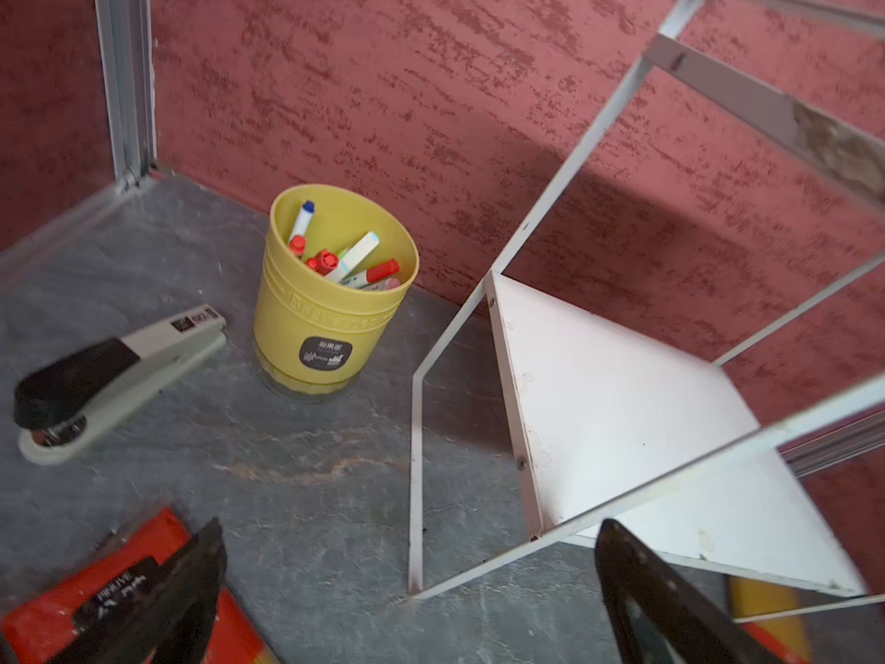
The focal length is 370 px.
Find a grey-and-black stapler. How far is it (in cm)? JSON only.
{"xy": [113, 379], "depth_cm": 25.4}
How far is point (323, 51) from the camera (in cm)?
39.4
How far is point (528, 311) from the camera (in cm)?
30.7
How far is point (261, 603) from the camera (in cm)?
25.3
